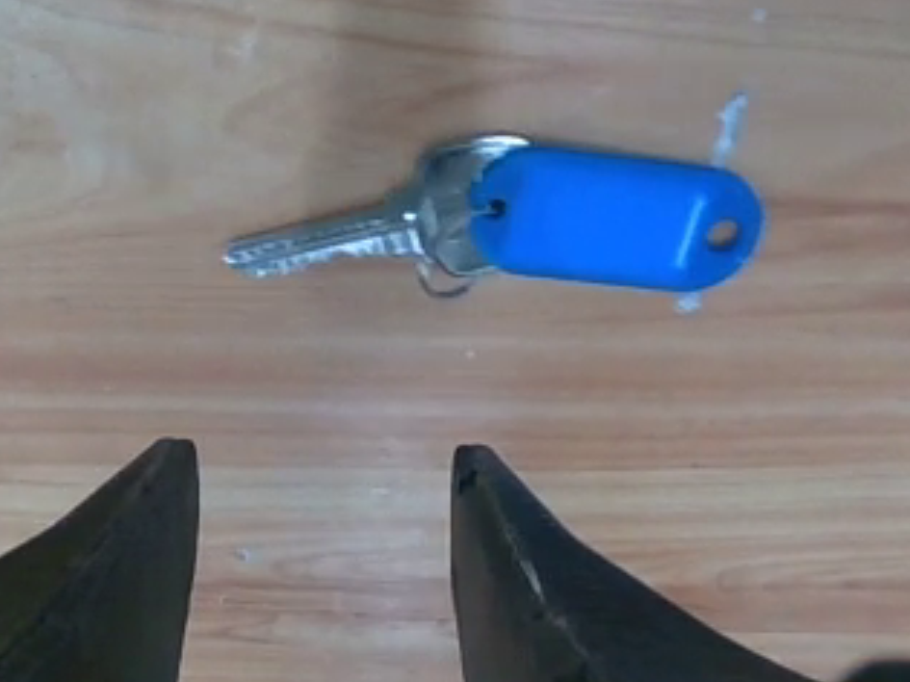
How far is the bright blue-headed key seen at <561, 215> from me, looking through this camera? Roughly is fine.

It's 0.18 meters away.

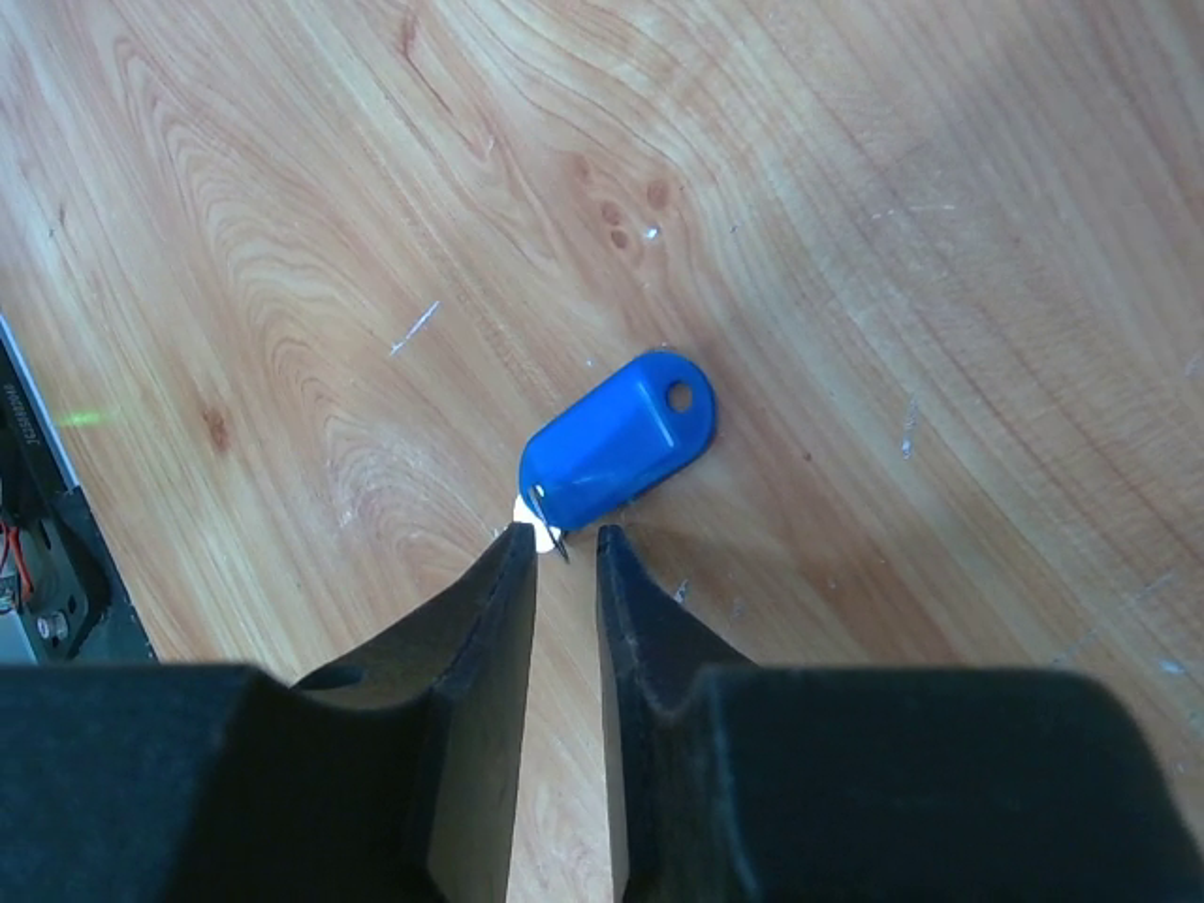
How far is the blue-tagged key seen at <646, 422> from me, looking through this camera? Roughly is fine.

It's 0.14 meters away.

